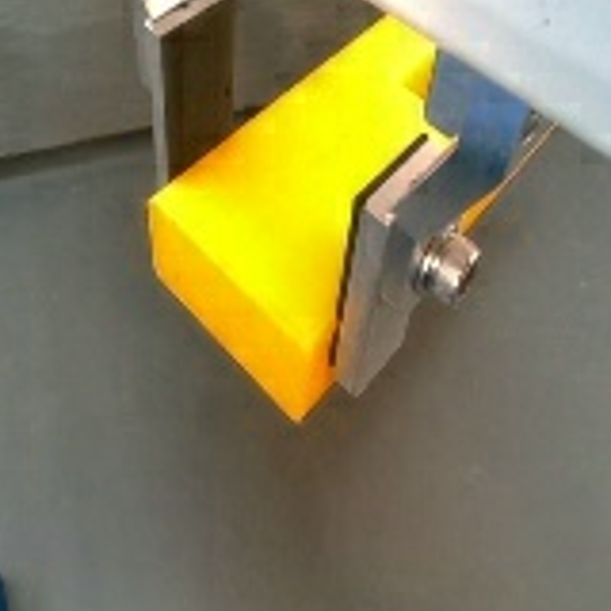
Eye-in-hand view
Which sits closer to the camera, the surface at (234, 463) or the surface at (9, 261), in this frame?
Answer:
the surface at (234, 463)
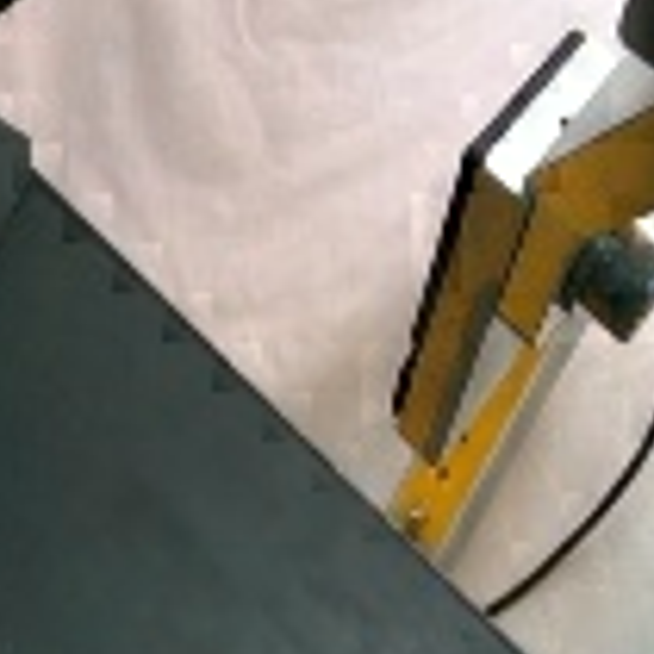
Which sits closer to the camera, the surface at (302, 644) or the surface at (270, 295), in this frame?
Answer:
the surface at (302, 644)
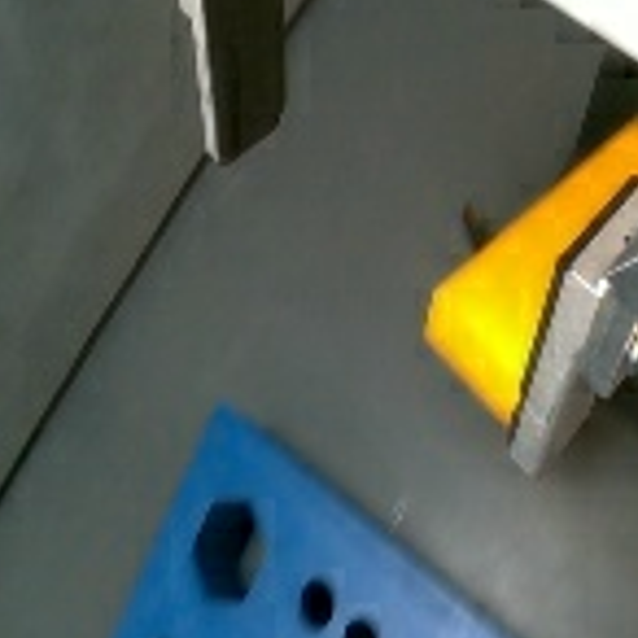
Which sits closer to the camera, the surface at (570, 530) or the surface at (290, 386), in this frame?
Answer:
the surface at (570, 530)
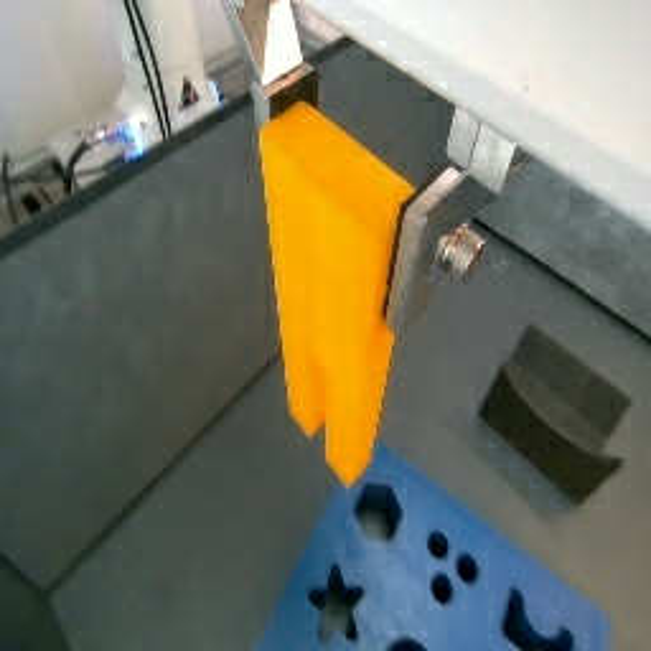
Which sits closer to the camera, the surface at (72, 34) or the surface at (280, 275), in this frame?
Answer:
the surface at (280, 275)
